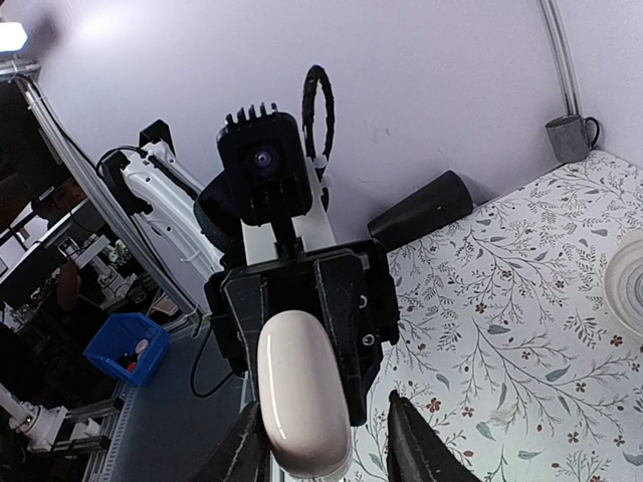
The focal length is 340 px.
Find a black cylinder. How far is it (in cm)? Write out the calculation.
Location: (443, 201)
Opposite edges: (408, 195), (431, 231)
Span in pixels = √((431 − 408)² + (231 − 195)²) = 43 px
Actual span ≈ 8.3 cm
Depth = focal length × actual span ÷ span in pixels = 340 × 8.3 ÷ 43 = 65.6 cm
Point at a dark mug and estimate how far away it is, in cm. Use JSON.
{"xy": [573, 145], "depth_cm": 57.5}
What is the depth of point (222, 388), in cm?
57.4
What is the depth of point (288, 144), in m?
0.142
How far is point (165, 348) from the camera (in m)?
0.741
